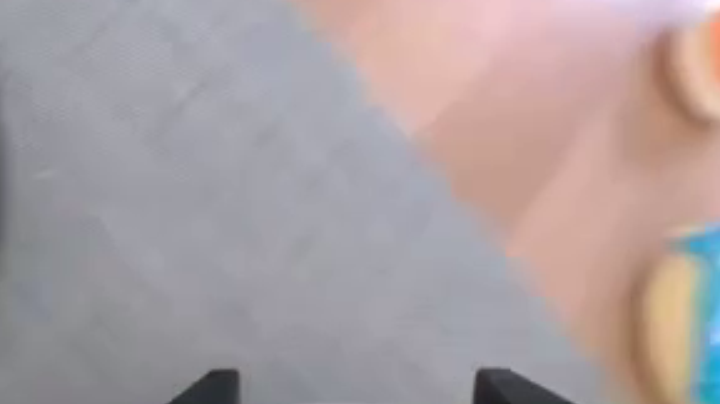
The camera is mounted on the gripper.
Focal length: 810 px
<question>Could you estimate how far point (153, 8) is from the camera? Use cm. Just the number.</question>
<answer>23.1</answer>
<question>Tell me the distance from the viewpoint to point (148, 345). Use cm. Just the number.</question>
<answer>20.8</answer>
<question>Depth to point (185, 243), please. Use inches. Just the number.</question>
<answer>8.7</answer>
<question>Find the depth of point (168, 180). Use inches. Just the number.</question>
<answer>8.7</answer>
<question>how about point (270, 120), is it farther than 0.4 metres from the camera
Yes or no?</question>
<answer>no</answer>
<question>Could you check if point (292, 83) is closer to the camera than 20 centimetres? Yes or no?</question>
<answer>no</answer>
